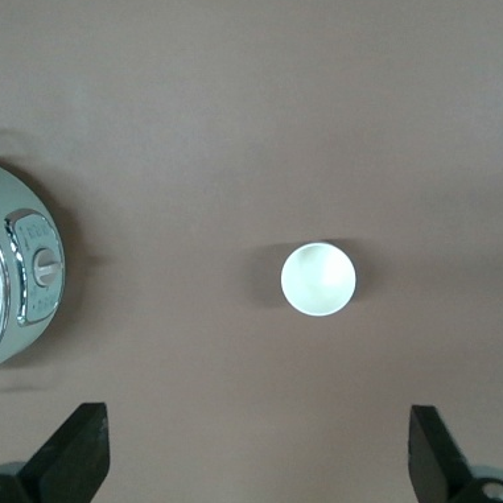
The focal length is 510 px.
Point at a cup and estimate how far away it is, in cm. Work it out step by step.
Position in the image: (317, 273)
Edges: (281, 279), (355, 279)
Span in pixels = 355 - 281 = 74 px
True span: about 7.6 cm
Depth = focal length * true span / span in pixels = 510 * 7.6 / 74 = 52.4 cm
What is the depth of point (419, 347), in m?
0.63
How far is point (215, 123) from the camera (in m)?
0.59
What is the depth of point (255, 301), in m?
0.62
